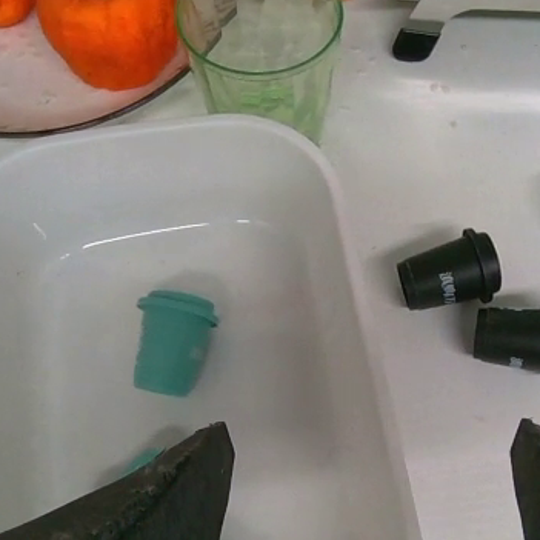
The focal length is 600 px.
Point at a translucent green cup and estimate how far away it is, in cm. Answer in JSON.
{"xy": [263, 46], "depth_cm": 30.8}
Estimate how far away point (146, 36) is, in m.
0.295
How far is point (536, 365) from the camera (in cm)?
26.8
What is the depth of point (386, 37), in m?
0.356
